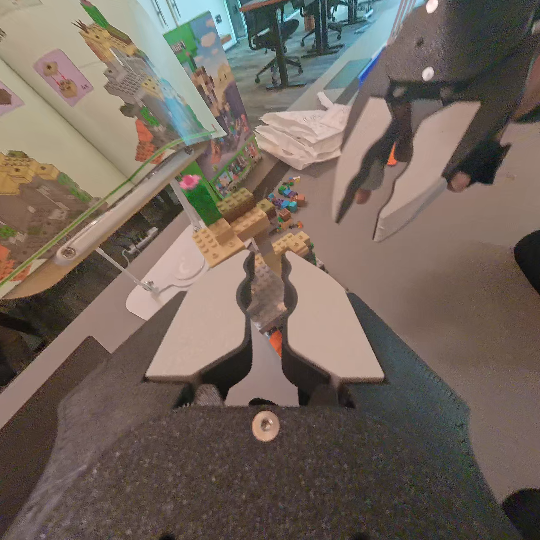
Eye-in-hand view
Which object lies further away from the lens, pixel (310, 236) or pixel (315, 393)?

pixel (310, 236)

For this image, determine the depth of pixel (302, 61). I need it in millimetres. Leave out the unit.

3319

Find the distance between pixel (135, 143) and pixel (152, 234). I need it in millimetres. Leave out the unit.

1568

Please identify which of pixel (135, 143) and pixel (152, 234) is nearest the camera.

pixel (135, 143)

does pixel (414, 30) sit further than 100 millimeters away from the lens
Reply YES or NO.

YES

